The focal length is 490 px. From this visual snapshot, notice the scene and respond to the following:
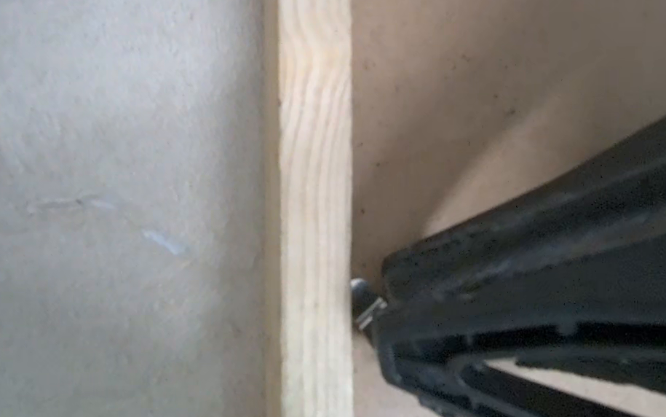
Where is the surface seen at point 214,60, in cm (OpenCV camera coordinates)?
(-2.5, -2.9, 10.4)

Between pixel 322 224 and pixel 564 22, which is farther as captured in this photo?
pixel 564 22

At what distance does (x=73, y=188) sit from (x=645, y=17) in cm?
14.4

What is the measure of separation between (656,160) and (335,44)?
0.06 meters

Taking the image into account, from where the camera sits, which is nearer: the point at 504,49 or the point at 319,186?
the point at 319,186

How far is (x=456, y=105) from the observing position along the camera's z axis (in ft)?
0.39

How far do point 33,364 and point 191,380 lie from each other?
3.1 centimetres

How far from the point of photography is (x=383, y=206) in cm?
11.2

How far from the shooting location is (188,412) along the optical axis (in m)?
0.10

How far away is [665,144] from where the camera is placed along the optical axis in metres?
0.08

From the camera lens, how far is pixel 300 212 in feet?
0.31

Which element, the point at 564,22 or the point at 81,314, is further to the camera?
the point at 564,22

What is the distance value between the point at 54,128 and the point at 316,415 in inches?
2.90

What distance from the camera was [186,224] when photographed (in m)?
0.10

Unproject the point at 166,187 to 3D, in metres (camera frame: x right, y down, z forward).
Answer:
(-0.035, -0.004, 0.101)

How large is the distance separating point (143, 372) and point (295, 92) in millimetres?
62

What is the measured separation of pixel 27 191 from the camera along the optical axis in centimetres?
9.5

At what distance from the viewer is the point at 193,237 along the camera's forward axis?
102 mm

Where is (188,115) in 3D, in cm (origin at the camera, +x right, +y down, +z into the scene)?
(-3.1, -1.8, 10.3)

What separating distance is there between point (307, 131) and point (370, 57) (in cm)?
2.7

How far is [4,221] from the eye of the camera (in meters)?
0.09
